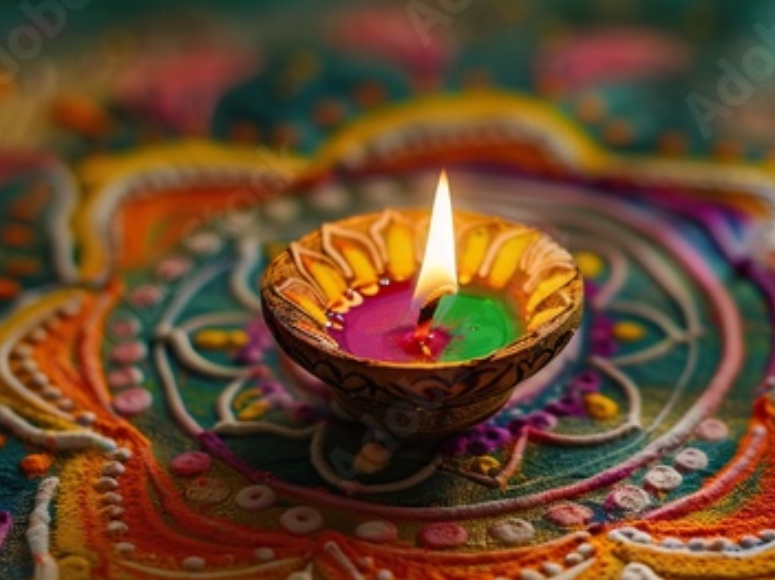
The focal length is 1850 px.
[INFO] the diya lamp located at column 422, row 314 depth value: 40 cm
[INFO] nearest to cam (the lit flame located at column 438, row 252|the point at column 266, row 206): the lit flame located at column 438, row 252
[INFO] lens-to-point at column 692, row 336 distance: 45 cm
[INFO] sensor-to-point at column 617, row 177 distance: 52 cm
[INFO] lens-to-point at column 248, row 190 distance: 51 cm
